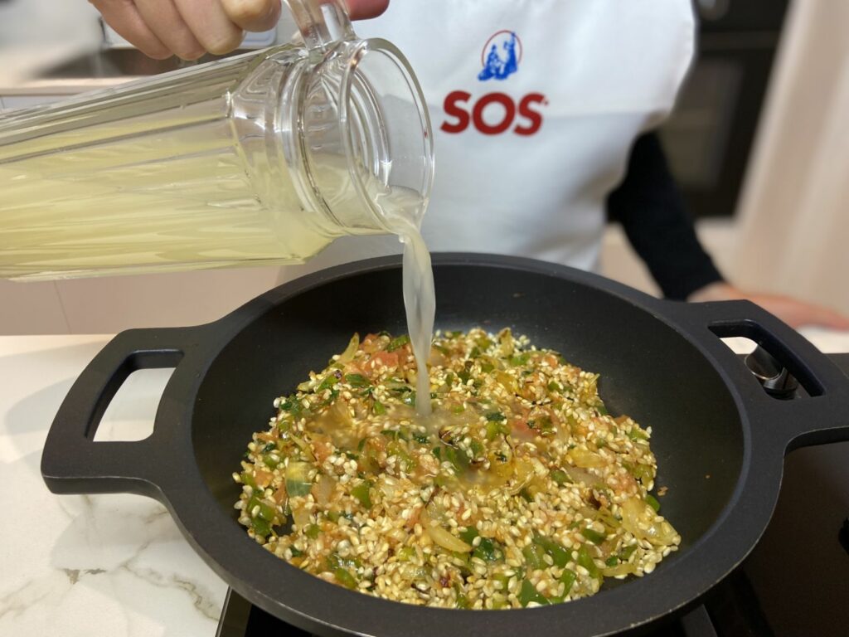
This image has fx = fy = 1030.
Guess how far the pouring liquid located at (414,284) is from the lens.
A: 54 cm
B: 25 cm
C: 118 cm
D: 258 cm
A
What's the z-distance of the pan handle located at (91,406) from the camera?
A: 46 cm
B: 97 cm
A
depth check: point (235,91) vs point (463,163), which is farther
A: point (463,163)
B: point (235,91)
A
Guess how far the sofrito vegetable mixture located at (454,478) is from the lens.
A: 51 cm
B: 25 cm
A
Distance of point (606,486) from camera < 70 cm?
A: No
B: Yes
B
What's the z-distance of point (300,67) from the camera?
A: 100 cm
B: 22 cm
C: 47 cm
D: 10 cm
C
